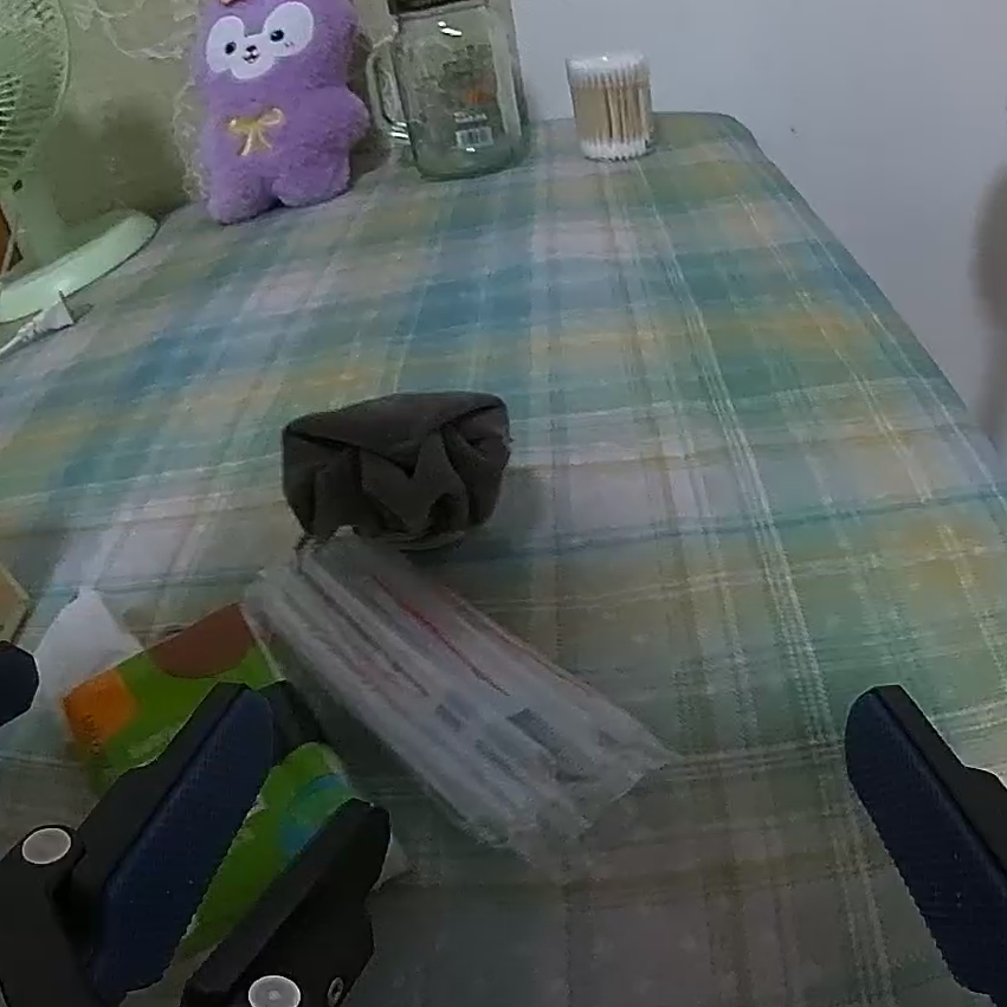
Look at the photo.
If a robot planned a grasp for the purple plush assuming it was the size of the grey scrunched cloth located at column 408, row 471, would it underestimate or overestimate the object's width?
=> underestimate
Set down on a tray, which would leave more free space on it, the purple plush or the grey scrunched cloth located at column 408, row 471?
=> the grey scrunched cloth
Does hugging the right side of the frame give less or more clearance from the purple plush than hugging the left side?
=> more
